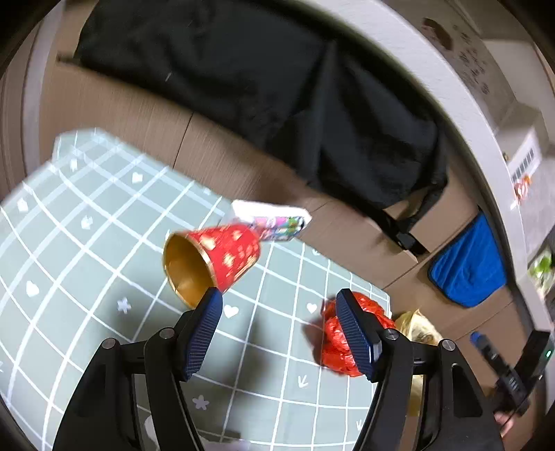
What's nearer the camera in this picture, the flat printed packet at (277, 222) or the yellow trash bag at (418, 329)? flat printed packet
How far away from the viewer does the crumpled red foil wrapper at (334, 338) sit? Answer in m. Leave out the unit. 0.187
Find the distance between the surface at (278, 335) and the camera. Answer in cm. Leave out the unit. 21.0
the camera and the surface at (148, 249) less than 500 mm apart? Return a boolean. True
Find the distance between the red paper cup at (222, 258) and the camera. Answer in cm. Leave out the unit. 16.3
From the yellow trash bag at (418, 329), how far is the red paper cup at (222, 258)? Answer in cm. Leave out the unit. 48.1
